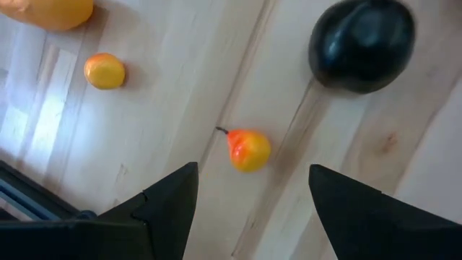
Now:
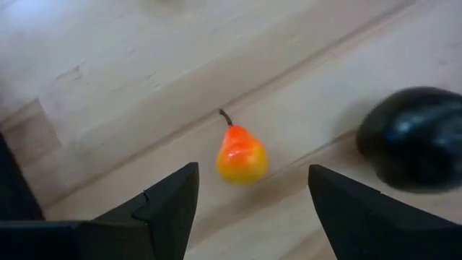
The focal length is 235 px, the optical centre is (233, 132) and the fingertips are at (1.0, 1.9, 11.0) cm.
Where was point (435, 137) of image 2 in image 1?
[358, 40]
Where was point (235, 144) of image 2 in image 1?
[236, 143]
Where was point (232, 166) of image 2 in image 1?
[242, 159]
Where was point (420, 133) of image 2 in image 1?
[347, 42]
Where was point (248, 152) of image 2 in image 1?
[246, 143]
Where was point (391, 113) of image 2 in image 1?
[319, 41]
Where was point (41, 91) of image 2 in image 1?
[113, 193]
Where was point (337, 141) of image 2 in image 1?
[311, 84]
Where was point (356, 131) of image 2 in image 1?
[311, 69]
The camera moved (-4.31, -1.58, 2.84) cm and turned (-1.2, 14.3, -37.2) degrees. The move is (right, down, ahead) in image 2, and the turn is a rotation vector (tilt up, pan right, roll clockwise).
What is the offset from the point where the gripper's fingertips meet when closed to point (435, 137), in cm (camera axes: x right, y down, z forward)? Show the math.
Match in image 1: (358, 40)
Lens distortion: small
With the camera's turn undone = (358, 40) rotated by (1.2, -14.3, 37.2) degrees = (321, 113)
Shift in x = 321 - 435 = -114 px
Pixels from centre = 321 - 233 = 88 px
Depth = (focal length * move right - pixels from centre * move ahead) / shift = (235 * (-4.31) - 88 * 2.84) / (-114) = (-1012.85 - 249.92) / (-114) = -1262.77 / (-114) = 11.1 cm
Right of the camera ≈ 9.7 cm
Down from the camera ≈ 0.3 cm
From the fingertips = (right, down, depth) - fingertips = (9.7, 0.3, 11.1) - (1.0, 1.9, 11.0) = (8.7, -1.6, 0.1) cm
If I closed now, would that point be between the fingertips? no
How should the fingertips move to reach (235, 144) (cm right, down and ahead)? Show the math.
Match in image 1: (236, 143)
Lens distortion: small
With the camera's turn undone = (236, 143) rotated by (1.2, -14.3, 37.2) degrees = (174, 119)
Shift in x = 174 - 235 = -61 px
Pixels from centre = 174 - 233 = -59 px
Depth = (focal length * move right - pixels from centre * move ahead) / shift = (235 * (-4.31) - (-59) * 2.84) / (-61) = (-1012.85 - (-167.56)) / (-61) = -845.29 / (-61) = 13.9 cm
Right of the camera = (x - centre x) * depth / focal length = (235 - 233) * 13.9 / 235 = 0.1 cm
Down from the camera = (y - centre y) * depth / focal length = (144 - 132) * 13.9 / 235 = 0.7 cm
From the fingertips = (right, down, depth) - fingertips = (0.1, 0.7, 13.9) - (1.0, 1.9, 11.0) = (-0.9, -1.2, 2.9) cm
If I closed now, would that point be between the fingertips? no
